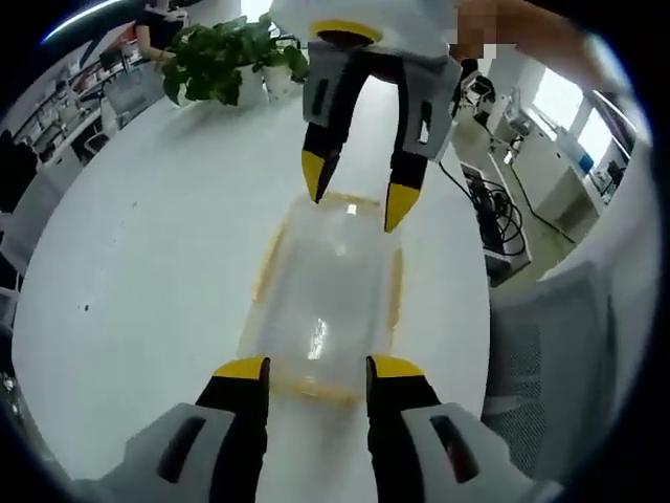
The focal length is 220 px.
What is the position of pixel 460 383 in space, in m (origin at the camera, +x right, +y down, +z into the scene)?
(0.150, 0.149, 0.192)

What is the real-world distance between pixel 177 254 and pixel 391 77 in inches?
12.12

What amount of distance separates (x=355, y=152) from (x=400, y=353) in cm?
33.1

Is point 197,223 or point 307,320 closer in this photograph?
point 307,320

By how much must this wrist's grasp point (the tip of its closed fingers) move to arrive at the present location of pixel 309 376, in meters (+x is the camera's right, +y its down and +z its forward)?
(-0.018, 0.070, 0.070)

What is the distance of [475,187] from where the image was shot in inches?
19.55

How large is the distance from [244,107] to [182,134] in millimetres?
178

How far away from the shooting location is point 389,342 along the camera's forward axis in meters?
0.22

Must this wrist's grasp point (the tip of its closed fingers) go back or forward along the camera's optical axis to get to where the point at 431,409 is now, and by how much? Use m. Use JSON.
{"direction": "back", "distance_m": 0.065}

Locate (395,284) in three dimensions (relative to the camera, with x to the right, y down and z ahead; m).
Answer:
(0.075, 0.036, 0.250)

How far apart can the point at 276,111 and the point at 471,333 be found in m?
0.58

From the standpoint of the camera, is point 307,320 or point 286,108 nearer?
point 307,320

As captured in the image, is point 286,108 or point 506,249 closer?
point 506,249

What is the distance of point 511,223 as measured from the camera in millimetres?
396

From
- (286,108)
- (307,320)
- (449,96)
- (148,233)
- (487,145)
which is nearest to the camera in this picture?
(449,96)

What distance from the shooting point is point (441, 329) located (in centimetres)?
22.5

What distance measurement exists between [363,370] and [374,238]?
0.524 feet

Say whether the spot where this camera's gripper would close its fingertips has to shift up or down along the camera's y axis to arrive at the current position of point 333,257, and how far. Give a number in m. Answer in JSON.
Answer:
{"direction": "up", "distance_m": 0.047}

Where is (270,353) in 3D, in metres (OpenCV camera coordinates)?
(-0.060, 0.100, 0.203)

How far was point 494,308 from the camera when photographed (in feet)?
0.80

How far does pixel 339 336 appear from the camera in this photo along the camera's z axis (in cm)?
21.7

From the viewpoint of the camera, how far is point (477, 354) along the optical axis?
209 mm

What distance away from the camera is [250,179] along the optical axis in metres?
0.32

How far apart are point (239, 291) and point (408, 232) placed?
0.23 m

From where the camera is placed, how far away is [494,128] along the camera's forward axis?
1968 millimetres

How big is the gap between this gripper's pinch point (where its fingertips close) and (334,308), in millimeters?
108

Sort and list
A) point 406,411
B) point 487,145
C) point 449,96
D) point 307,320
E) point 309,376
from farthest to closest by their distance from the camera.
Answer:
point 487,145, point 307,320, point 309,376, point 449,96, point 406,411
